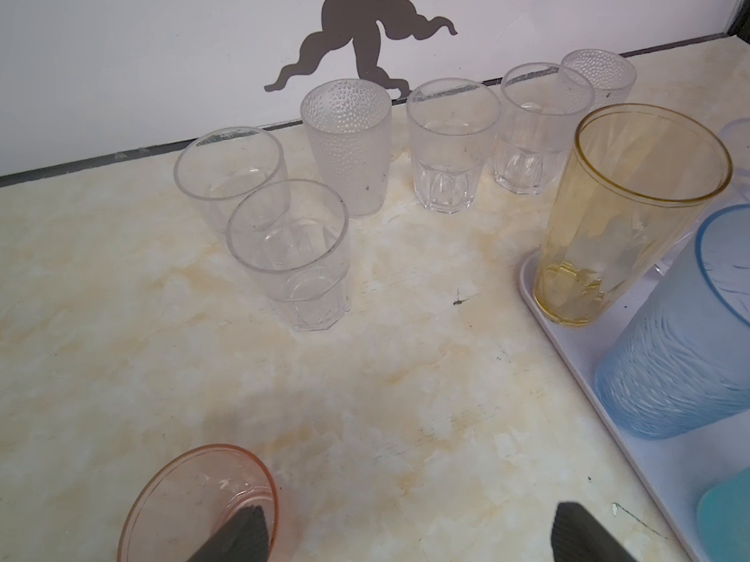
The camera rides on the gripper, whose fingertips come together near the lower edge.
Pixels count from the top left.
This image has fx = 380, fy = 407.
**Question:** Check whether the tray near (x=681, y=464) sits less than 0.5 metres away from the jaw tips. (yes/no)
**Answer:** Yes

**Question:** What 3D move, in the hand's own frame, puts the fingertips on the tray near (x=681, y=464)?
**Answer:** Right 0.192 metres / down 0.116 metres / forward 0.125 metres

